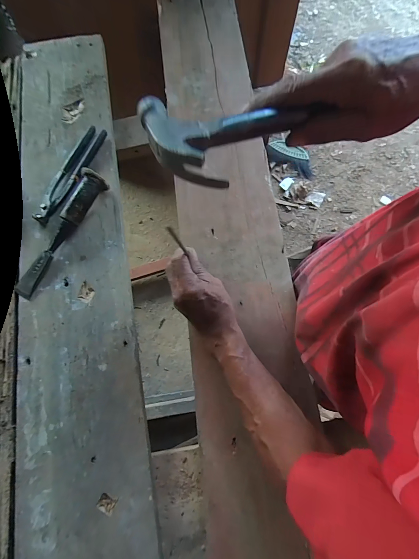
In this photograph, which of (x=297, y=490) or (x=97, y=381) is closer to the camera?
(x=297, y=490)

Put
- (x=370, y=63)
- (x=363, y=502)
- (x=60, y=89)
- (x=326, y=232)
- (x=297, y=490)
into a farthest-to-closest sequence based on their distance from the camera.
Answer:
(x=326, y=232) → (x=60, y=89) → (x=297, y=490) → (x=363, y=502) → (x=370, y=63)

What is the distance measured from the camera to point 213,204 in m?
0.50

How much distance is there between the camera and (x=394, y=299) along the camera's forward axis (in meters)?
0.20

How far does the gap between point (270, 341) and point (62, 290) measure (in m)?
0.35

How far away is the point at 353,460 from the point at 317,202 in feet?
4.54

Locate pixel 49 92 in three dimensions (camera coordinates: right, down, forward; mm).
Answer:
(-347, -407, 587)

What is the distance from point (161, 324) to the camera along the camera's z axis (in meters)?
1.31

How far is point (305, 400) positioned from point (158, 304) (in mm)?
973

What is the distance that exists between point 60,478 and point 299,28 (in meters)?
2.70

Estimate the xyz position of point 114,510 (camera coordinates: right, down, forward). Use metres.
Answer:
(-0.128, 0.310, 0.363)

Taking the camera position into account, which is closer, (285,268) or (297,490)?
(297,490)

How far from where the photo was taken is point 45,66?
0.60 meters

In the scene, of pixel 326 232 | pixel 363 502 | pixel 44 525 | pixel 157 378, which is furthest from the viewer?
pixel 326 232

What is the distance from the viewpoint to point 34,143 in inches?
21.65

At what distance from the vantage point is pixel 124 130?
0.58m

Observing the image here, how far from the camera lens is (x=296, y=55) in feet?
5.91

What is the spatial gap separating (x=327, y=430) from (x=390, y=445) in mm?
270

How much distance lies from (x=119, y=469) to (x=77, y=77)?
0.77m

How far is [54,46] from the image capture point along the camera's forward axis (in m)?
0.63

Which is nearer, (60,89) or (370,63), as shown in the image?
(370,63)

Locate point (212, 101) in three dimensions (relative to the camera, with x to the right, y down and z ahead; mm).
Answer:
(6, -365, 556)

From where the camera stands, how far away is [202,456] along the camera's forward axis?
376 millimetres
